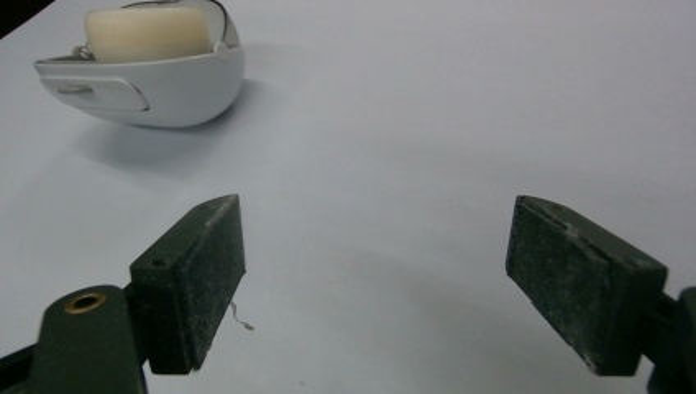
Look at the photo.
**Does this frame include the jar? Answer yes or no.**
no

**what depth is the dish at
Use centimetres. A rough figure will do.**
roughly 19 cm

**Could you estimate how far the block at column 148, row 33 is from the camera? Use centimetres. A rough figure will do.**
roughly 20 cm

